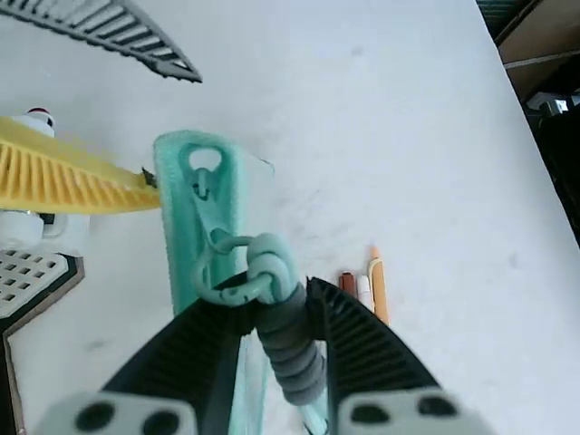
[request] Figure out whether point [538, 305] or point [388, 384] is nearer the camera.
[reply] point [388, 384]
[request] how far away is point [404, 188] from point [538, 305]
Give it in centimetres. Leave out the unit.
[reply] 19
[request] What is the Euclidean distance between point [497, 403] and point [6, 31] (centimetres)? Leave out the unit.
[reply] 54
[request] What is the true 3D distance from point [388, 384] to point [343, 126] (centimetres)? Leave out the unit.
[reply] 35
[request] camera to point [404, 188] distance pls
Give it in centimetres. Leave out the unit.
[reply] 41
